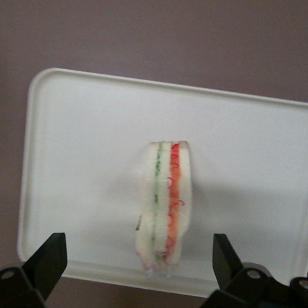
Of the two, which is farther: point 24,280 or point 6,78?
point 6,78

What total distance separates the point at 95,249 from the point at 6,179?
149 mm

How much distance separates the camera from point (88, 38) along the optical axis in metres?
0.304

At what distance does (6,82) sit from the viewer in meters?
0.315

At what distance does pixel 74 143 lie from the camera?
1.033 feet

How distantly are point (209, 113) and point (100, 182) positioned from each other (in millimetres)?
161

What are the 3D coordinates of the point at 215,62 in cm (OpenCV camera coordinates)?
(7.4, -11.0, 29.8)

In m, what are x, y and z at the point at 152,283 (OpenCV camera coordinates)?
(-0.001, 0.173, 0.329)

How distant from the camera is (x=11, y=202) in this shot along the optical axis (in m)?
0.329

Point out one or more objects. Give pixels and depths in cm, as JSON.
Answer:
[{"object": "tray", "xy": [81, 141], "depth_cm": 31.4}, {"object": "sandwich", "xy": [165, 205], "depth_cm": 26.5}]

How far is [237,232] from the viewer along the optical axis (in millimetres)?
314

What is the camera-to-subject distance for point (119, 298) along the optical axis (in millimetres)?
334

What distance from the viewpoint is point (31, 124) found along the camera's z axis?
0.314 metres

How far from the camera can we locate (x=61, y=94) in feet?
1.015

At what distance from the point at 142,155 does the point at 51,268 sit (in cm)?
19.6

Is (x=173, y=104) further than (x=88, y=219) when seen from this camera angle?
No

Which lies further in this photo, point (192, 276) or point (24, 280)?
point (192, 276)

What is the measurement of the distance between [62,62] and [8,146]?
128 mm
